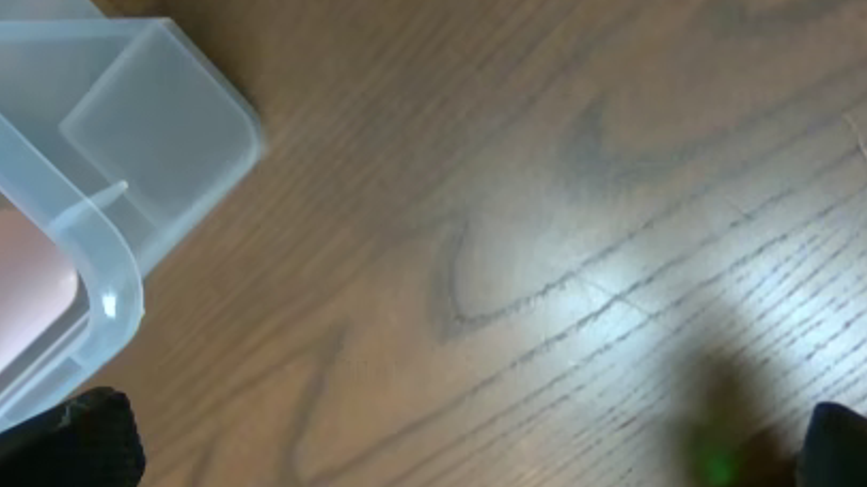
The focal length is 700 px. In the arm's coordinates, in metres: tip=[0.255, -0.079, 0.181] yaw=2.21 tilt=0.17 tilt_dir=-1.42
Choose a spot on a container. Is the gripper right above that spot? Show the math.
Container: pixel (92, 116)
Spot straight below the gripper: (533, 122)
Gap right in the image ≈ -0.192 m
Gap up in the image ≈ -0.004 m
Image right, in the arm's axes = (cos(yaw), sin(yaw)) = (cos(2.21), sin(2.21)) = (-0.597, 0.803)
Image up, in the arm's axes = (-sin(yaw), cos(yaw)) = (-0.803, -0.597)
Move = gap right · image right + gap up · image up = -0.192 · (-0.597, 0.803) + (-0.004) · (-0.803, -0.597) = (0.118, -0.152) m
Goal = tip + move = (0.255, -0.079) + (0.118, -0.152) = (0.373, -0.231) m
Length of the move = √(0.118² + (-0.152)²) = 0.192 m
Lined up (within 0.02 m)? 0.192 ≥ 0.02, so no
